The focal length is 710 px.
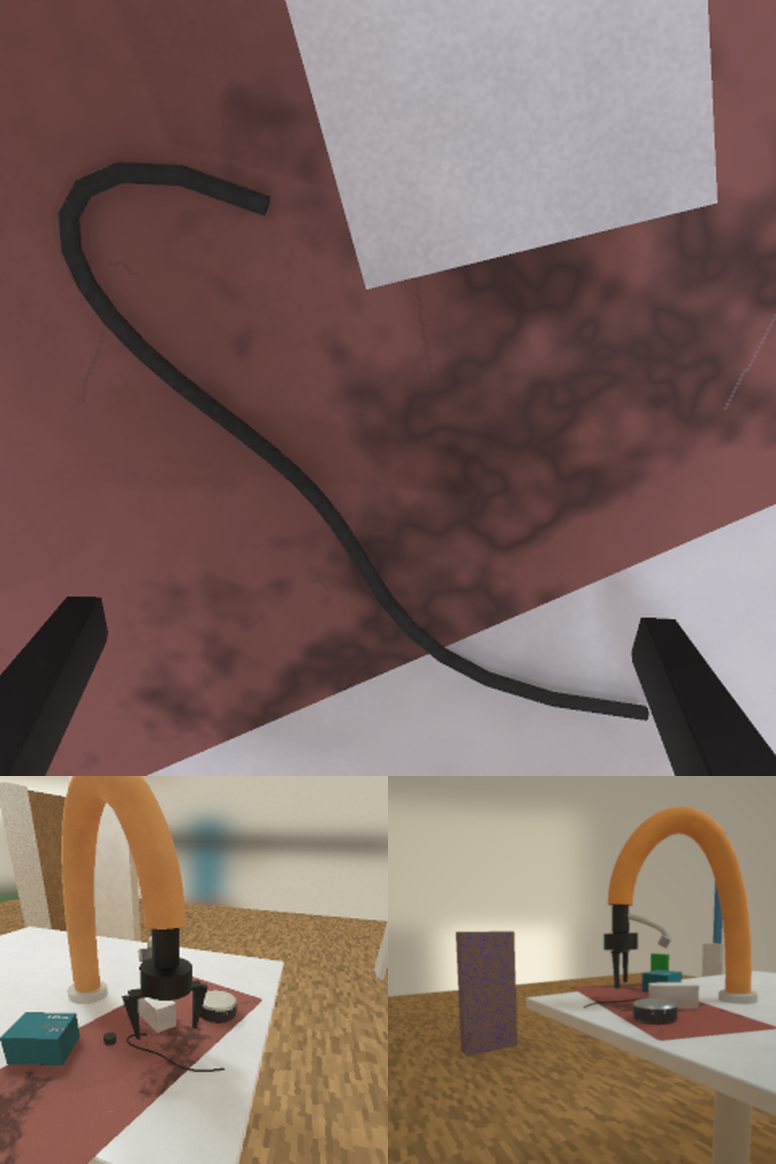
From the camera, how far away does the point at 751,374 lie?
150 millimetres

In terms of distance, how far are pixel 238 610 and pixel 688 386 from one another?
4.73 inches

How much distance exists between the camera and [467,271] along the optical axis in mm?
140

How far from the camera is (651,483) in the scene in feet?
0.533

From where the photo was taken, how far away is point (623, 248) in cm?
13.8

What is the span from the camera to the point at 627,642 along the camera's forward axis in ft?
0.612

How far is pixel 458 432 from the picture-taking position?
0.157 meters

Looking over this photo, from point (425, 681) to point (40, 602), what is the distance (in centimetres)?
10.3

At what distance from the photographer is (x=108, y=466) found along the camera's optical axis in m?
0.161

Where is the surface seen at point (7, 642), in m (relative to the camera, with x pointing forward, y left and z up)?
(0.185, 0.101, -0.067)

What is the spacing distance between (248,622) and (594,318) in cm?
11.4

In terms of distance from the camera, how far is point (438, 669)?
0.627 feet

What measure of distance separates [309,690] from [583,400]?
4.33 inches

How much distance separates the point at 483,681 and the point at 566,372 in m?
0.088

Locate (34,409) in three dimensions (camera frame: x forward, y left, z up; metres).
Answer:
(0.154, 0.078, -0.005)

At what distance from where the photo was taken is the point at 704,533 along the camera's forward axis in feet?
0.554

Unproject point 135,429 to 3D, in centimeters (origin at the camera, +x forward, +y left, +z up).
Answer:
(15.6, 5.6, -0.9)
